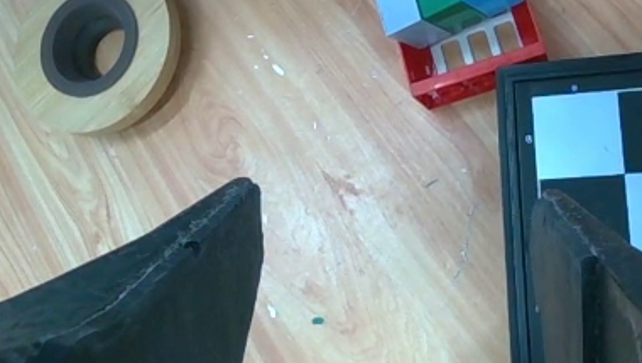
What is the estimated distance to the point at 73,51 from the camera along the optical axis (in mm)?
430

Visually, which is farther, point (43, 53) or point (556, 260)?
point (43, 53)

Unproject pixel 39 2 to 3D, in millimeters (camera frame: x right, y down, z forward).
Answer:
(-159, -103, 431)

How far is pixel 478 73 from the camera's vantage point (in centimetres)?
31.8

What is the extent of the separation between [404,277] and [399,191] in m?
0.042

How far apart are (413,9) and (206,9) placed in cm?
14.7

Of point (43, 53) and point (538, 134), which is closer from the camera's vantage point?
point (538, 134)

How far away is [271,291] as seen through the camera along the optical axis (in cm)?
38.1

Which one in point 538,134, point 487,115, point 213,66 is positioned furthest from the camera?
point 213,66

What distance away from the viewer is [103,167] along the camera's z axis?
429 mm

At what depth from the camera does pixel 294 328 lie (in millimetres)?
374

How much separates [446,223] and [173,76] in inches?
6.66

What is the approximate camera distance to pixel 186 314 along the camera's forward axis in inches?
4.25

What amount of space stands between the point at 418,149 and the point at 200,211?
24.3 centimetres

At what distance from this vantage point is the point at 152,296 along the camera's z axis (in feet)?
0.314

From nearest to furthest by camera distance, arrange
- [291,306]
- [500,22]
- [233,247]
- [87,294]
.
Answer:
1. [87,294]
2. [233,247]
3. [500,22]
4. [291,306]

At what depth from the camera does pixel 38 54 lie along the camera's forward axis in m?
0.425

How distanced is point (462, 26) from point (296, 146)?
0.110 m

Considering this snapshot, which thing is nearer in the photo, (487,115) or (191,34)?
(487,115)

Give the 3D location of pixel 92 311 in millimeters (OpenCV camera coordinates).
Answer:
(-26, 15, 89)

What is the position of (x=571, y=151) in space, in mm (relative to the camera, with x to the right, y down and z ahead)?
(106, -13, 295)

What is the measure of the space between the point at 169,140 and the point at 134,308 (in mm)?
331

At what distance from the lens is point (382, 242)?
0.362 metres
